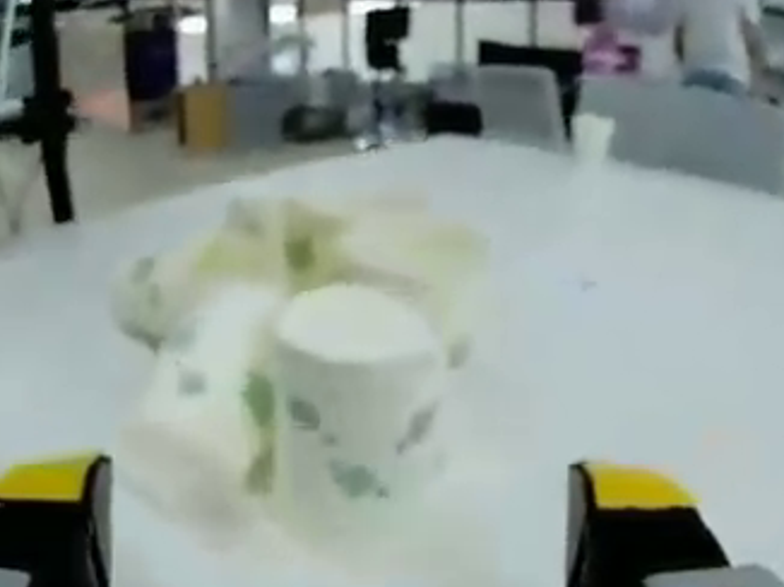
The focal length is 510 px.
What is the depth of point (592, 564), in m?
0.069
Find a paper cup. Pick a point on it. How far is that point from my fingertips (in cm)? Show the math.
Where the fingertips would meet: at (376, 448), depth ≈ 12.8 cm
Paper cup: at (359, 388), depth ≈ 14.3 cm
Ahead = object depth - fingertip depth = 14.3 - 12.8 = 1.5 cm
Right of the fingertips ≈ -0.4 cm
Down from the fingertips ≈ -1.3 cm
Straight-line distance = sqrt(ahead^2 + right^2 + down^2) = sqrt(1.5^2 + (-0.4)^2 + (-1.3)^2) = 2.0 cm
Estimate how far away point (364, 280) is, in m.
0.208
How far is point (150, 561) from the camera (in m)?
0.152
